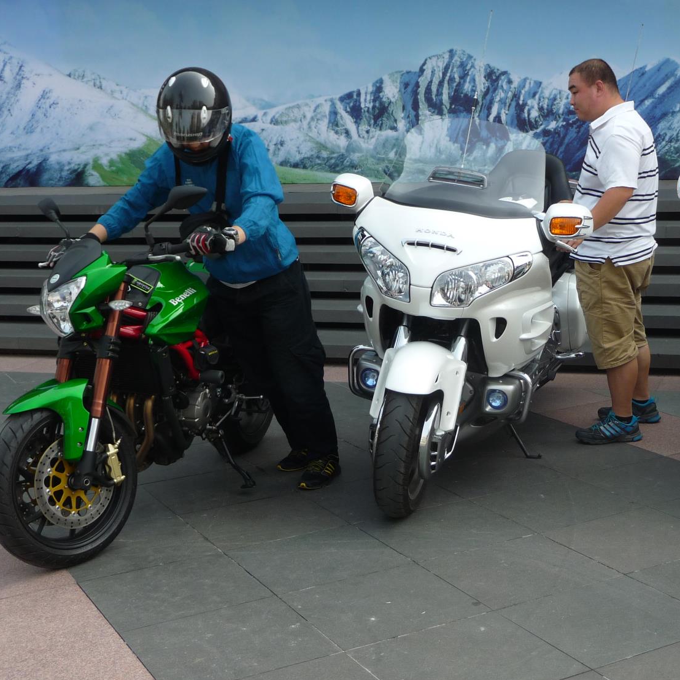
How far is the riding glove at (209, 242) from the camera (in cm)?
429.0
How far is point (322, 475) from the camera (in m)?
4.999
